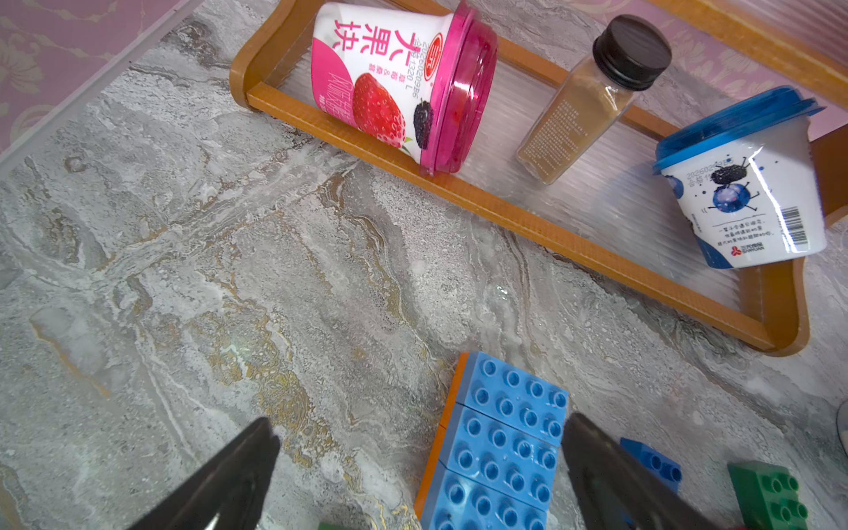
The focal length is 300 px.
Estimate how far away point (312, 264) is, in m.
0.221
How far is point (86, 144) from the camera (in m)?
0.214
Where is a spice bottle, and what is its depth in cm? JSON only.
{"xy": [628, 59], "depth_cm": 16.8}
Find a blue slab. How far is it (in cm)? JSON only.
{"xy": [499, 389], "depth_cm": 18.1}
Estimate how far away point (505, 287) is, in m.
0.245
